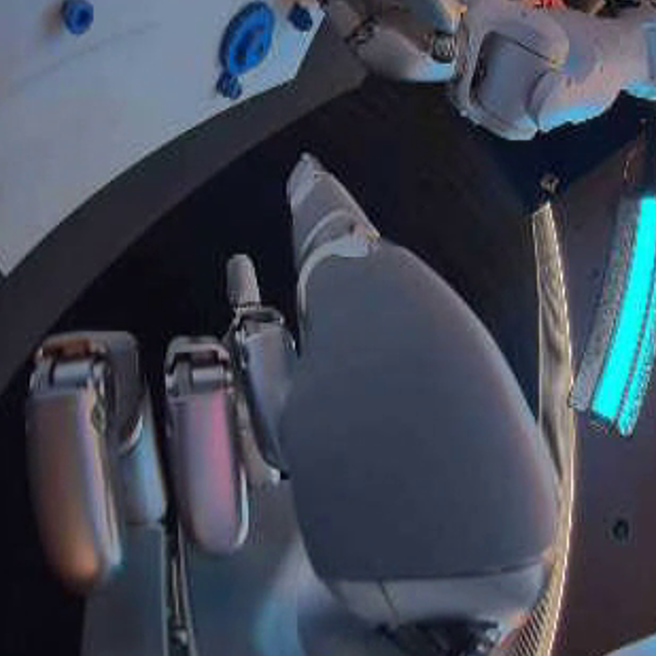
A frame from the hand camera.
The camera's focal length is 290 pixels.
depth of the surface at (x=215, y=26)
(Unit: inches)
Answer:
Looks like 6.5 inches.
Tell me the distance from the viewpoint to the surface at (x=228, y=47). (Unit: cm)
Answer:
It's about 18.6 centimetres away.
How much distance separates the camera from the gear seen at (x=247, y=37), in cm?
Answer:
The depth is 18.9 centimetres.
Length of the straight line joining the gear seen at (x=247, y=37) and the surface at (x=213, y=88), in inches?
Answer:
2.3 inches
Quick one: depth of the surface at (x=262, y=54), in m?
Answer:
Its depth is about 0.215 metres.
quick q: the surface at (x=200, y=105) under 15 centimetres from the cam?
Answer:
no
